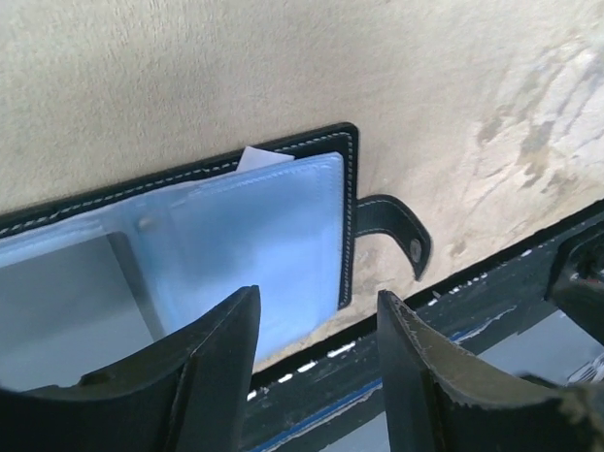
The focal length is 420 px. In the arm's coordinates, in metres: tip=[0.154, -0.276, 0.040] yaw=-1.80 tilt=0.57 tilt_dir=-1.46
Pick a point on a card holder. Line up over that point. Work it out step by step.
Card holder: at (94, 271)
Where the gripper would land: (285, 255)
Gap right in the image ≈ -0.063 m
Gap up in the image ≈ 0.020 m, ignoring height (the point only appears below the landing spot because of the viewpoint)
Image right, in the arm's axes = (cos(yaw), sin(yaw)) = (cos(-1.80), sin(-1.80)) = (-0.227, -0.974)
Image up, in the arm's axes = (-sin(yaw), cos(yaw)) = (0.974, -0.227)
Move = gap right × image right + gap up × image up = -0.063 × (-0.227, -0.974) + 0.020 × (0.974, -0.227) = (0.034, 0.057) m
New position = tip + move = (0.154, -0.276) + (0.034, 0.057) = (0.188, -0.219) m
Length of the move = √(0.034² + 0.057²) = 0.066 m
Lined up before the move (within 0.02 m)? 0.066 ≥ 0.02, so no
